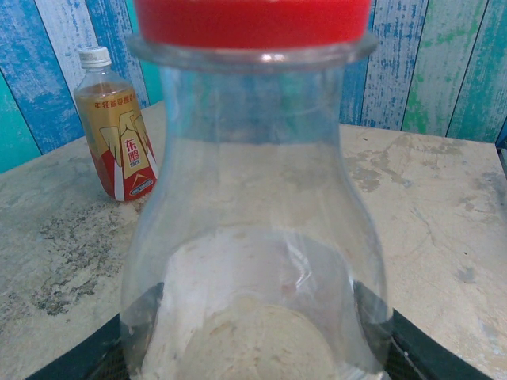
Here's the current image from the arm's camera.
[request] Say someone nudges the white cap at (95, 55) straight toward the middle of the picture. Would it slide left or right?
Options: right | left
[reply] right
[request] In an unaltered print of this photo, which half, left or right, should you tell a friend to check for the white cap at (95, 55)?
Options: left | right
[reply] left
